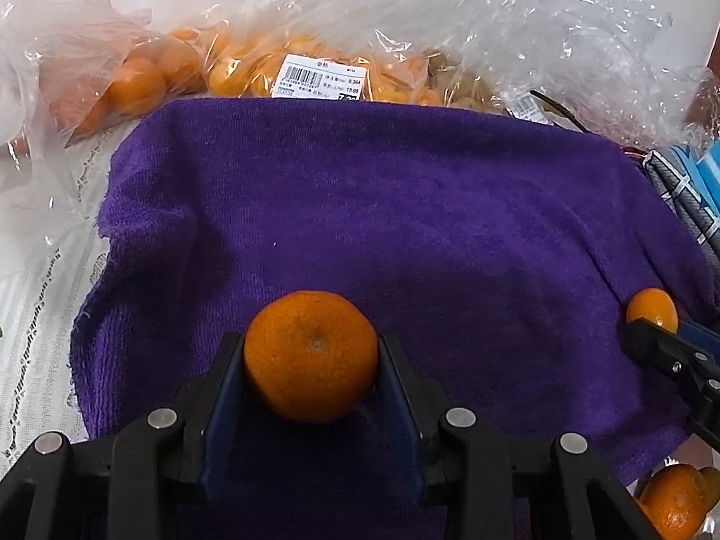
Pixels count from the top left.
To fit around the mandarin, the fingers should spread 3.8 centimetres.
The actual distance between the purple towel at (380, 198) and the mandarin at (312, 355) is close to 11.8 centimetres.
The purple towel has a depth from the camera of 20.1 centimetres.
